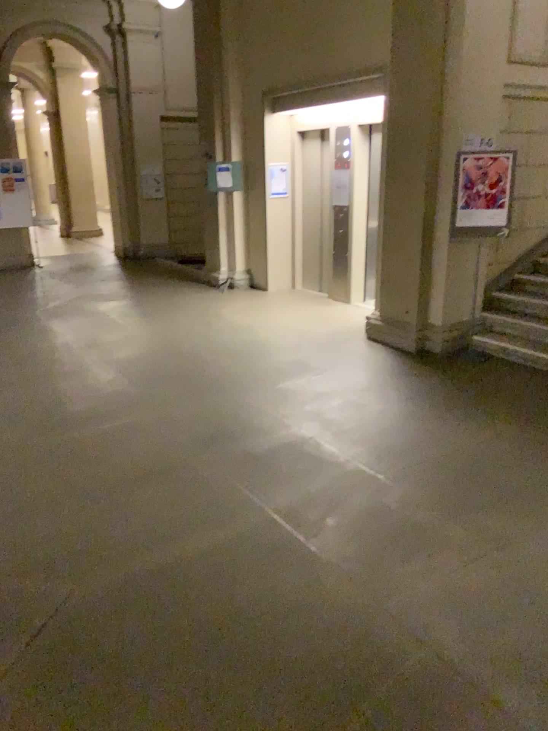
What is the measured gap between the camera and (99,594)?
2570 millimetres

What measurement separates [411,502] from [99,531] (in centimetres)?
162

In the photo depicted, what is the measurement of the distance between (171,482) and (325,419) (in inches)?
51.2

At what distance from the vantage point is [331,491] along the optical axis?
3371mm

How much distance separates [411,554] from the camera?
2.81 metres

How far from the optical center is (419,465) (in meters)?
3.64

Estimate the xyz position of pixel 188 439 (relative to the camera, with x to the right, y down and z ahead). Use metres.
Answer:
(-0.56, 0.55, 4.04)

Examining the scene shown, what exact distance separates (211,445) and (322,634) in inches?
71.1

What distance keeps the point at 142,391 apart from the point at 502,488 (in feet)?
9.29

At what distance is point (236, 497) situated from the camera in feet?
10.9

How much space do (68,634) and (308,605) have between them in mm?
949

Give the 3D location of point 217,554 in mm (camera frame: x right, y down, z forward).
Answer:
(-261, 917, 2824)

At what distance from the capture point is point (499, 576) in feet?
8.66

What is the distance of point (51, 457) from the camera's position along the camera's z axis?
151 inches

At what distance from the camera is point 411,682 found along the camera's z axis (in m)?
2.11

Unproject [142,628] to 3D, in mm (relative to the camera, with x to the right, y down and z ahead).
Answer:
(-511, 1062, 2373)

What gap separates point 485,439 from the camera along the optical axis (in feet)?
13.1

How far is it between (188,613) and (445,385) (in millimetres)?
3184
